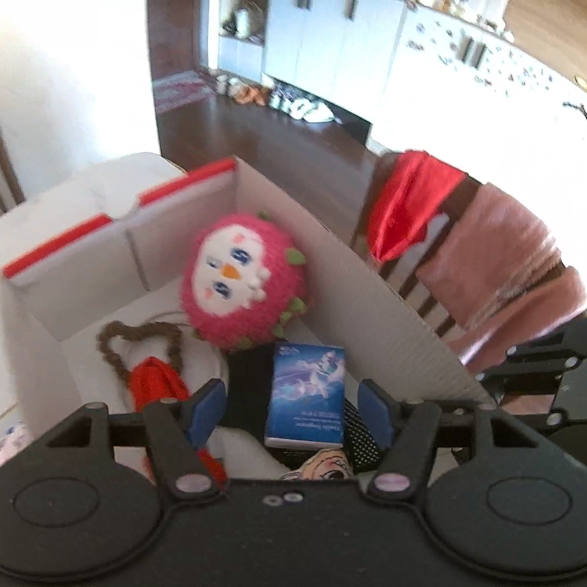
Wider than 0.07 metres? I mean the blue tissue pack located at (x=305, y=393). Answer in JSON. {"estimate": false}
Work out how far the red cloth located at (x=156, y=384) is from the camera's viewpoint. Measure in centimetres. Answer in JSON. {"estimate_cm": 20.7}
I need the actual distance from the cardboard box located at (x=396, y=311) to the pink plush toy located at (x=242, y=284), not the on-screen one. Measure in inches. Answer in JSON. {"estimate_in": 3.9}
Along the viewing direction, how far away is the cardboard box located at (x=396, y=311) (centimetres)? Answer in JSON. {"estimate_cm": 19.8}
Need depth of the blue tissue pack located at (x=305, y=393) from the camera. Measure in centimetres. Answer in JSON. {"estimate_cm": 22.6}
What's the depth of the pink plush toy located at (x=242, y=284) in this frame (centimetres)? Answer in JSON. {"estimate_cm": 21.5}
